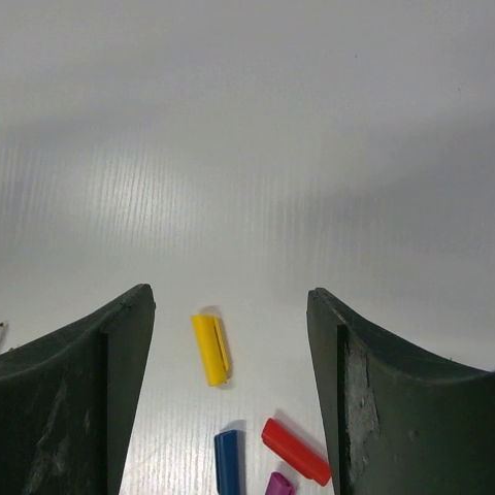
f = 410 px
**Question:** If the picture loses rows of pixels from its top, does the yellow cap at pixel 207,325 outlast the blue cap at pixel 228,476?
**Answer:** no

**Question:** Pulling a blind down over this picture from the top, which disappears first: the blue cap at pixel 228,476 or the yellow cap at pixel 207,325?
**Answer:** the yellow cap

